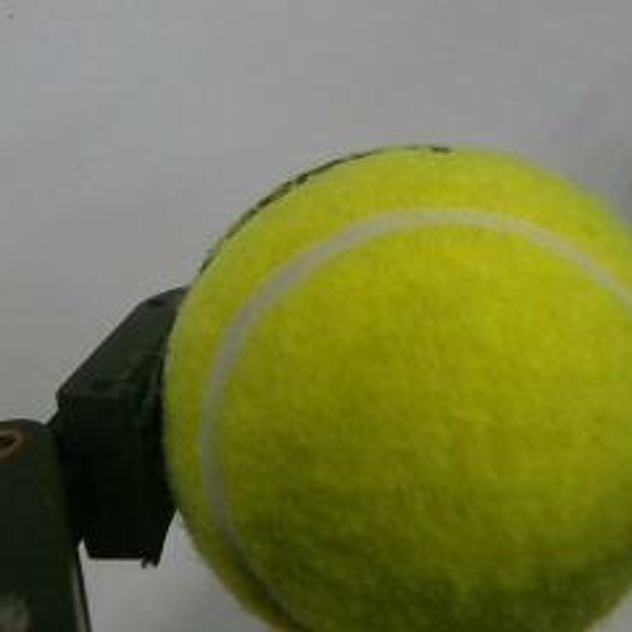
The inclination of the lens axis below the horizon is 63 deg.
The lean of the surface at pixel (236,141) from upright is 90 deg.
